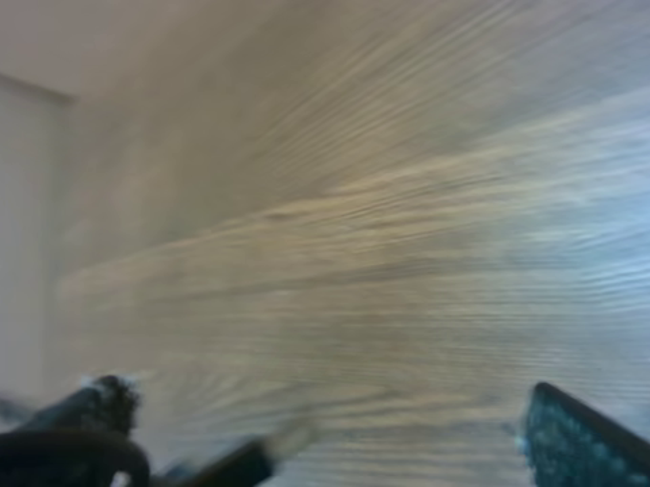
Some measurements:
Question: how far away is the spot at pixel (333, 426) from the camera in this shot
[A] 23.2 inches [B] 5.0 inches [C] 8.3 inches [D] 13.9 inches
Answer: D

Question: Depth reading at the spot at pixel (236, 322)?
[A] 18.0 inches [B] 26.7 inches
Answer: A

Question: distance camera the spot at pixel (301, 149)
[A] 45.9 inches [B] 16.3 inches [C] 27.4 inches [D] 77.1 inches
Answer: B

